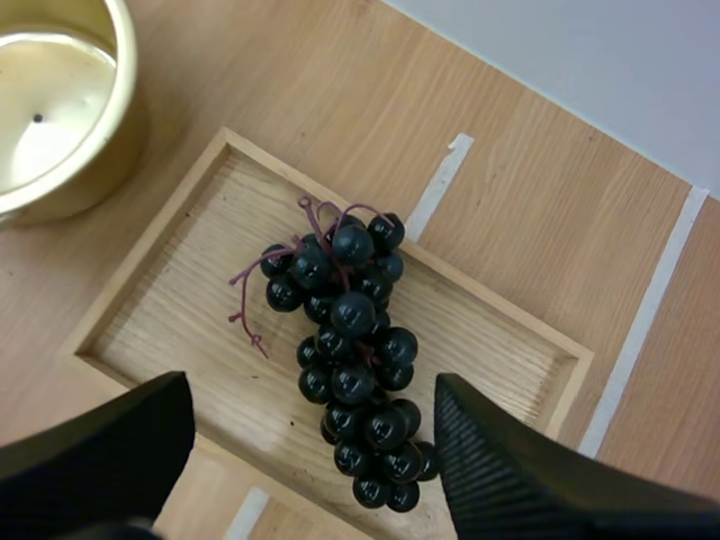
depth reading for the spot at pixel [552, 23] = 31.6 cm
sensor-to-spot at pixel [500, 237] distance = 28.9 cm
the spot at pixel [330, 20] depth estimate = 30.4 cm
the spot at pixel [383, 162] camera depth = 29.0 cm
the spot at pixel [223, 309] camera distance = 25.8 cm
